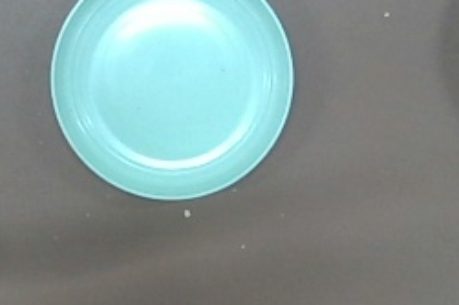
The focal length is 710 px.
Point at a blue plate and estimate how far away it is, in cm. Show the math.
Pixel: (170, 63)
Opposite edges: (52, 77), (291, 77)
Size in the image = 291 - 52 = 239 px
Real size ≈ 19.7 cm
Depth = focal length * real size / size in the image = 710 * 19.7 / 239 = 58.5 cm
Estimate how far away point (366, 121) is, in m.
0.613
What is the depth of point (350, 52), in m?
0.603
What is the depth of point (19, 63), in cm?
60.0
